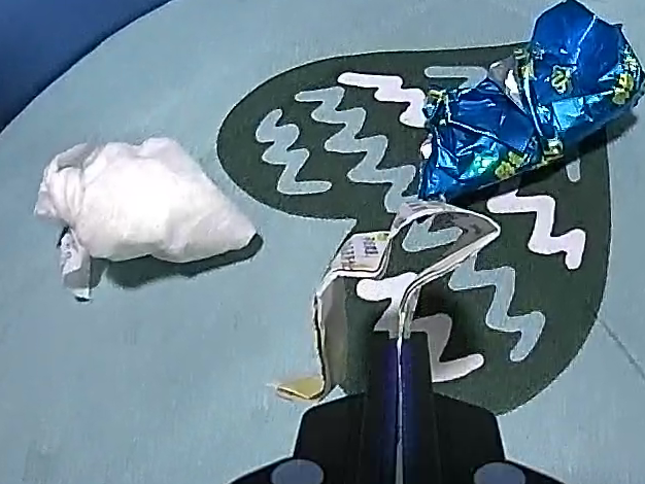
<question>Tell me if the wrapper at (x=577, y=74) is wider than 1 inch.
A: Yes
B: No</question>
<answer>A</answer>
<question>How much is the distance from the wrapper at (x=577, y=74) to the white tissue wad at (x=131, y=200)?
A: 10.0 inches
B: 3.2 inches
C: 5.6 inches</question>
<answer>C</answer>
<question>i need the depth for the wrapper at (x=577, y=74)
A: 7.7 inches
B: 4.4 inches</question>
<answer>A</answer>
